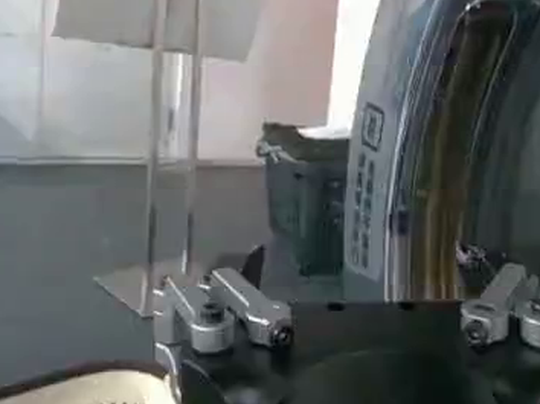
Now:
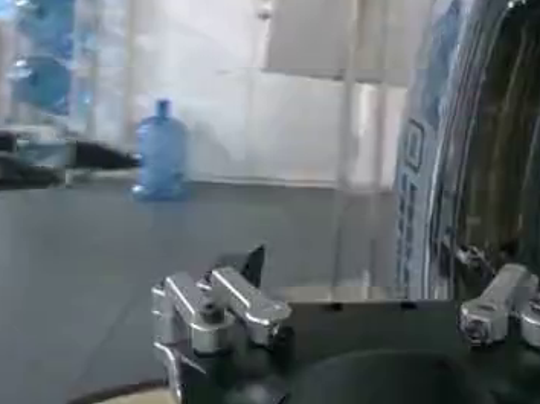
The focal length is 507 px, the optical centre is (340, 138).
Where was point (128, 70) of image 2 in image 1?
out of view
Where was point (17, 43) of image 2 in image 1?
out of view
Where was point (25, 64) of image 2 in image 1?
out of view
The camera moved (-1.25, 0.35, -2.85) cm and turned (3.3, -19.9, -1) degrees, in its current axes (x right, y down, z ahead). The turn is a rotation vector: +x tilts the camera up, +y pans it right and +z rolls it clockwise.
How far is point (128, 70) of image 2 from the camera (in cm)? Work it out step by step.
In image 1: out of view, so can't triangulate
Estimated depth: about 158.8 cm
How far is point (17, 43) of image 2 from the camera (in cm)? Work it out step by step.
In image 1: out of view, so can't triangulate
Estimated depth: about 144.8 cm
